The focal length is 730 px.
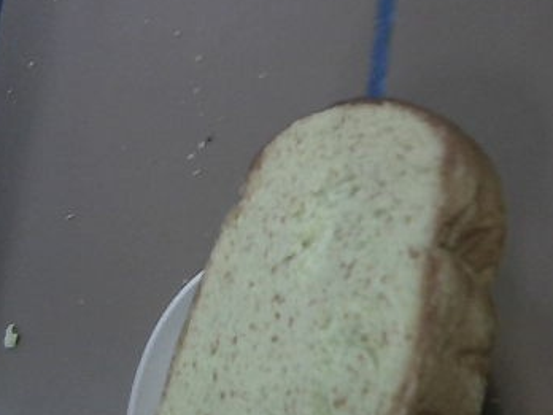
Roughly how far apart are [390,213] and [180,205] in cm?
27.3

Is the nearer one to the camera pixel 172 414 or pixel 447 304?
pixel 447 304

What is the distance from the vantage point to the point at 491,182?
0.526 feet

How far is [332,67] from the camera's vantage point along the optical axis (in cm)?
35.4

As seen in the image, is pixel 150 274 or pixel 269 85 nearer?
pixel 269 85

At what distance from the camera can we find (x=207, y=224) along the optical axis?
15.89 inches

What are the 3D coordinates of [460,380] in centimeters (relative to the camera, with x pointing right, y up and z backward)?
(3.7, -3.5, -15.0)

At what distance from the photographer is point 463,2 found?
12.09 inches

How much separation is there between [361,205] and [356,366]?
3.6cm

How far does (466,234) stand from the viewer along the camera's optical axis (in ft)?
0.51

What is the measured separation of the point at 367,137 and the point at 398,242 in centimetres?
3.0

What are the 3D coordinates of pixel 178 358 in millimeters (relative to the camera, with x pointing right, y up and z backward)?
(-25, -39, -192)

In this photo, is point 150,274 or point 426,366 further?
point 150,274

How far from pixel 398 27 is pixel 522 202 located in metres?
0.10

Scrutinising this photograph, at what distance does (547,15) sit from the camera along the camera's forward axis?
11.03 inches

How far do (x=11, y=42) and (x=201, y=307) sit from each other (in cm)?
47.6

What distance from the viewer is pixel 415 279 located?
15.2 cm

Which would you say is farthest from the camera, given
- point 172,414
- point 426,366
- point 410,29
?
point 410,29

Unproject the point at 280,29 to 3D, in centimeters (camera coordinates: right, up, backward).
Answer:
(0.2, 9.3, -38.3)

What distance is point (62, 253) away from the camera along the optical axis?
1.648 ft

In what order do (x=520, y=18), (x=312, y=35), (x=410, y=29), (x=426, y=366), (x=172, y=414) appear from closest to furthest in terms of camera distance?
(x=426, y=366) → (x=172, y=414) → (x=520, y=18) → (x=410, y=29) → (x=312, y=35)

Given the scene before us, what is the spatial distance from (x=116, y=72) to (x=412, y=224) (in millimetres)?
366

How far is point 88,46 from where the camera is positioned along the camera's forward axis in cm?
51.4
